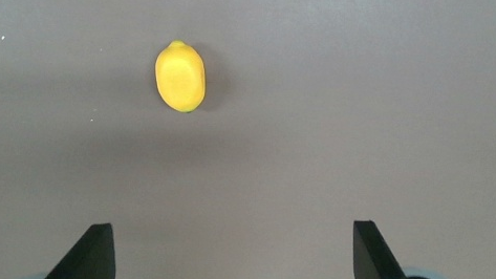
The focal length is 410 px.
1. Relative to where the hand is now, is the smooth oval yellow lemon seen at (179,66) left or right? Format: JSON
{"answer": "left"}
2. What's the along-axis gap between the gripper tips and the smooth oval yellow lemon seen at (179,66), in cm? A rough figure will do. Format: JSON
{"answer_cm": 34}
